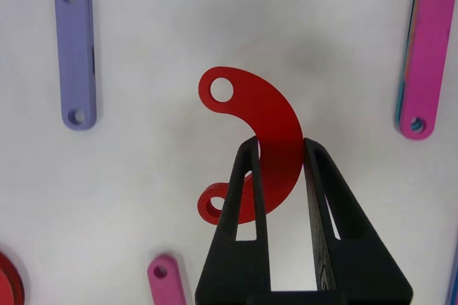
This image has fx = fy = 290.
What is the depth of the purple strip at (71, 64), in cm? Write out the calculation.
Physical span ~ 2.1 cm
Edges: (58, 65), (94, 64)
Apparent span = sqrt((94 - 58)**2 + (65 - 64)**2) = 36 px
Depth = focal length * physical span / apparent span = 290 * 2.1 / 36 = 16.9 cm
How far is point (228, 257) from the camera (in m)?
0.076
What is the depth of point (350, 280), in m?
0.068
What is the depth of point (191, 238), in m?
0.190
